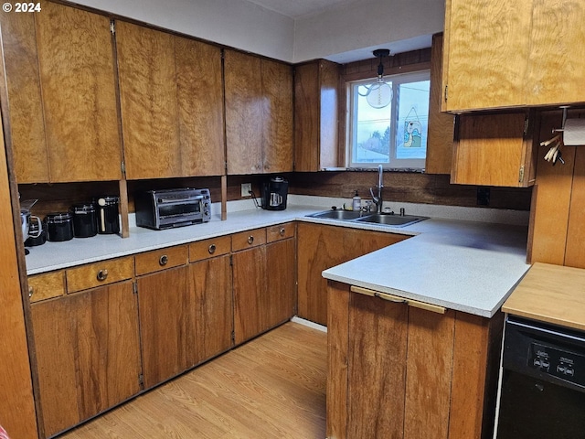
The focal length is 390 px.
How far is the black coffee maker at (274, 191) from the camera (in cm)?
341.4
